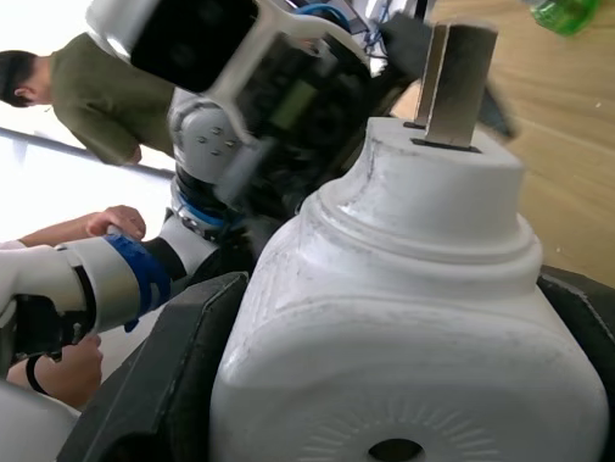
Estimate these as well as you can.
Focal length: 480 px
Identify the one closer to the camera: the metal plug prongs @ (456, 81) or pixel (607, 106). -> The closer one is the metal plug prongs @ (456, 81).
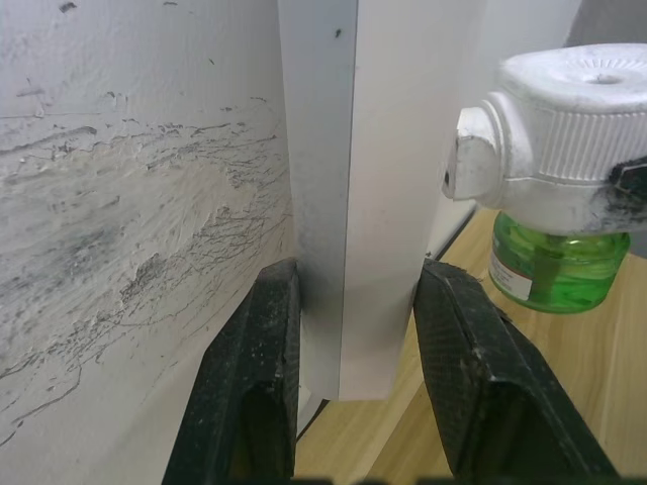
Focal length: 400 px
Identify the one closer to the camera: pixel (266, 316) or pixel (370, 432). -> The closer one is pixel (266, 316).
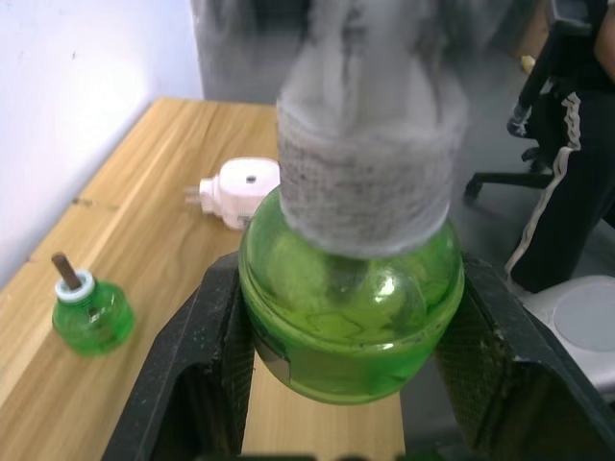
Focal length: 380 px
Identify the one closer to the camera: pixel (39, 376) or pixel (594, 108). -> The closer one is pixel (39, 376).
